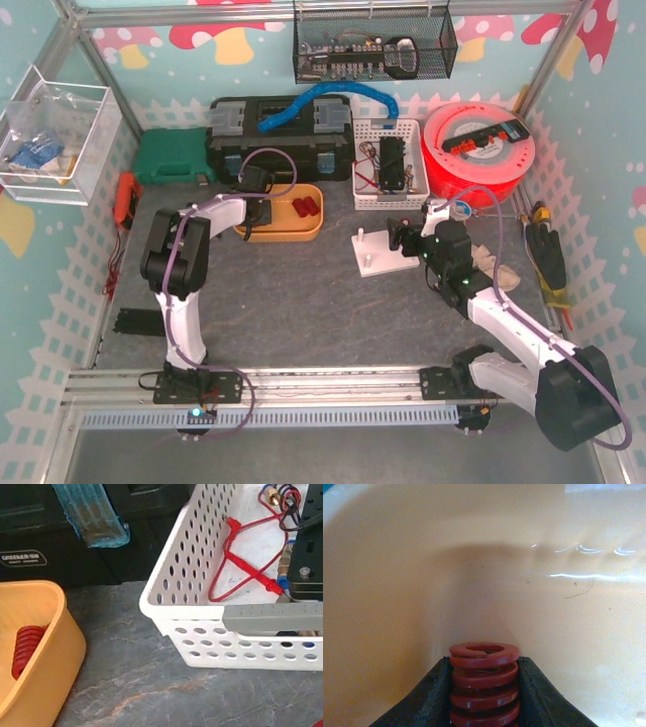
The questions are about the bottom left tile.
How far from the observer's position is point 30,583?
1.255 ft

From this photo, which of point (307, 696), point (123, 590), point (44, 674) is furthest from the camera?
point (123, 590)

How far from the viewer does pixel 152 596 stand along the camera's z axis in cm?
28.9

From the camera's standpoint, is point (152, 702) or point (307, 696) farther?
point (152, 702)

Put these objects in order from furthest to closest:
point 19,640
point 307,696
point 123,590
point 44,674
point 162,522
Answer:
point 123,590, point 19,640, point 162,522, point 44,674, point 307,696

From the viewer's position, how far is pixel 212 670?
32.3 cm

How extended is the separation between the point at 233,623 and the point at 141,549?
6.58 inches

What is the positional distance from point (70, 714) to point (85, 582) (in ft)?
0.516

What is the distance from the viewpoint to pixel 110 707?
33.5 cm

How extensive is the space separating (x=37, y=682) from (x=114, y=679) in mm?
67

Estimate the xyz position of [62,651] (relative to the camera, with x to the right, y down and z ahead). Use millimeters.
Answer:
(-80, 38, 338)

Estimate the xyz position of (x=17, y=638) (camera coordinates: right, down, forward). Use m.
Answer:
(-0.134, 0.032, 0.392)

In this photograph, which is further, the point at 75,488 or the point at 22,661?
the point at 22,661

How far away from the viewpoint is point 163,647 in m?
0.359

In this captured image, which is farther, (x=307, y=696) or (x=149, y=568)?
(x=149, y=568)

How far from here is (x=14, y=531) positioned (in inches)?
15.54

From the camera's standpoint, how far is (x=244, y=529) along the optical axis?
1.403 ft

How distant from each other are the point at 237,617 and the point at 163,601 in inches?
3.00

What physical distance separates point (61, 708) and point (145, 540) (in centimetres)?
16.3

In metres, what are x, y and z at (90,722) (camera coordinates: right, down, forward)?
(-0.057, 0.095, 0.332)

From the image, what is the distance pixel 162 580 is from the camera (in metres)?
0.302

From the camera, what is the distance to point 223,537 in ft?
1.367

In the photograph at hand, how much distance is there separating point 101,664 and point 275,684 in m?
0.160
